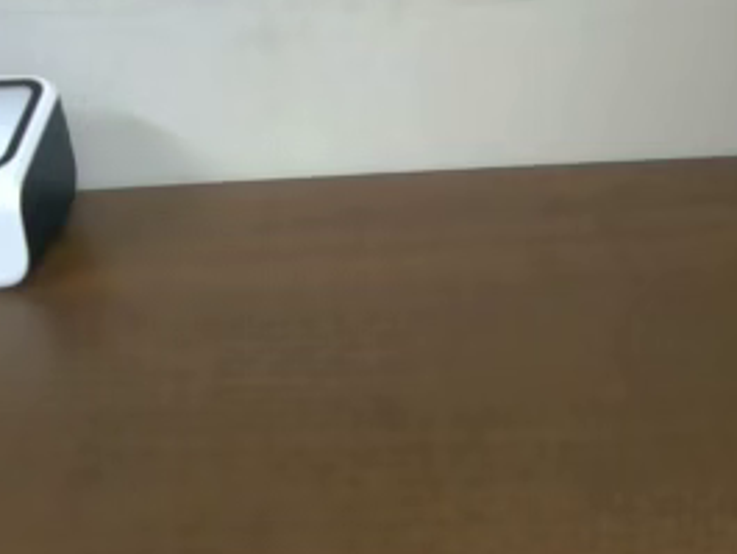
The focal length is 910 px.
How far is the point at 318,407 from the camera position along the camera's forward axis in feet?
1.337

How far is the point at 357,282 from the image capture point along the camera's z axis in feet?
1.655

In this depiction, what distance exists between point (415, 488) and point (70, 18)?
0.404 metres

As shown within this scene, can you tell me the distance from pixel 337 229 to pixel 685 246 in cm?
20.7

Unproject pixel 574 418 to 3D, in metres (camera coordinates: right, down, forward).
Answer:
(0.089, 0.061, 0.388)

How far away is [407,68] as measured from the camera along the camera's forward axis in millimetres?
599

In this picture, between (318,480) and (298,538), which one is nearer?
(298,538)

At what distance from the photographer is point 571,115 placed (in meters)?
0.609

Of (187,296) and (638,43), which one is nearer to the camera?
(187,296)

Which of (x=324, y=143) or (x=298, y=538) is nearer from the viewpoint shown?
(x=298, y=538)

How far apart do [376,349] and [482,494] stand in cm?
11.4

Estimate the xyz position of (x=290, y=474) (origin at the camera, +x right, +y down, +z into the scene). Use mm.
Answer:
(-31, 81, 371)

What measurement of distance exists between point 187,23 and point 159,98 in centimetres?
5.6

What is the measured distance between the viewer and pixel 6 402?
429 millimetres

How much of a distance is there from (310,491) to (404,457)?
4.2cm

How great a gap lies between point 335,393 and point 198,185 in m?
0.271

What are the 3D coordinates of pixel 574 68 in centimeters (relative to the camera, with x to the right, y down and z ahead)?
(13.7, -13.8, 59.5)

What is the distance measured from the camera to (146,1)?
0.585m

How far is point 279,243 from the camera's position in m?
0.552

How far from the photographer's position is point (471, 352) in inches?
17.28

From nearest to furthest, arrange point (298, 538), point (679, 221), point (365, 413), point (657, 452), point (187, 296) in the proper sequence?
1. point (298, 538)
2. point (657, 452)
3. point (365, 413)
4. point (187, 296)
5. point (679, 221)

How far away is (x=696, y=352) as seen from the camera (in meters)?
0.426

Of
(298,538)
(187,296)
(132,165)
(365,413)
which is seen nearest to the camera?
(298,538)
